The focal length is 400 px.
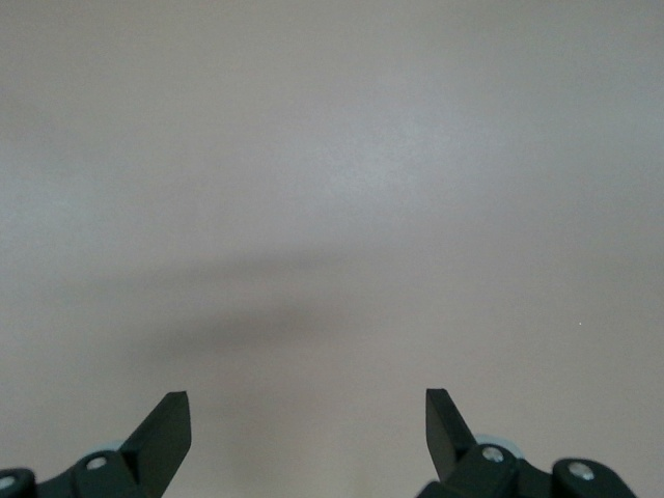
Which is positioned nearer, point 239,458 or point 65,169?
point 65,169

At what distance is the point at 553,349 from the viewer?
63.1cm

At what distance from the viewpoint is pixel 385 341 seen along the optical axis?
2.053 feet

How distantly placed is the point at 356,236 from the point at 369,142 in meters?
0.14

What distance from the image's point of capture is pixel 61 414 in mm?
631

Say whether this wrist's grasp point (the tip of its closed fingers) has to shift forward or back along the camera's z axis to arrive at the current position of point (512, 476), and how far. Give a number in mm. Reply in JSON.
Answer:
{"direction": "back", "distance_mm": 67}

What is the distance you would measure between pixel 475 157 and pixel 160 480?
582 mm

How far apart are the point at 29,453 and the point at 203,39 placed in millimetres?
699

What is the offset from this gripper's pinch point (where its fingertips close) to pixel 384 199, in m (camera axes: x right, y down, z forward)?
(0.085, -0.136, 0.438)

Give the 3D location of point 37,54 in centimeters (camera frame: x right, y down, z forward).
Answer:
(-42.6, -28.2, 57.1)

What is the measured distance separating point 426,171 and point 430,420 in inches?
19.64

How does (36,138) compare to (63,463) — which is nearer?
(36,138)

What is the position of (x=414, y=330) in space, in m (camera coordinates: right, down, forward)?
(0.124, 0.124, 0.625)

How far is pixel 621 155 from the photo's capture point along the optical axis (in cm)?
59.8

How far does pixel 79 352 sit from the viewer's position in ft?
2.04

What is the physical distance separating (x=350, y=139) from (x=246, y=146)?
0.502 ft

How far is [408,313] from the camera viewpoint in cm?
62.2

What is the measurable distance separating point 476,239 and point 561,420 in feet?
1.09

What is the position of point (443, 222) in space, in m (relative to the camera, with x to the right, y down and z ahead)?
(0.165, -0.042, 0.607)

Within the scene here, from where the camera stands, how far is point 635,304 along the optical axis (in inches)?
24.57

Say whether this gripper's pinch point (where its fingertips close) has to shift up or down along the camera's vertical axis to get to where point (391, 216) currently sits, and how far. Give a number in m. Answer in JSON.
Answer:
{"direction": "up", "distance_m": 0.111}

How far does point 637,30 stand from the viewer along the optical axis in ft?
1.90

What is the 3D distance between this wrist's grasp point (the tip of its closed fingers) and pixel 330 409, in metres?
0.51

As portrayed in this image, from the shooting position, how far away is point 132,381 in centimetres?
62.7
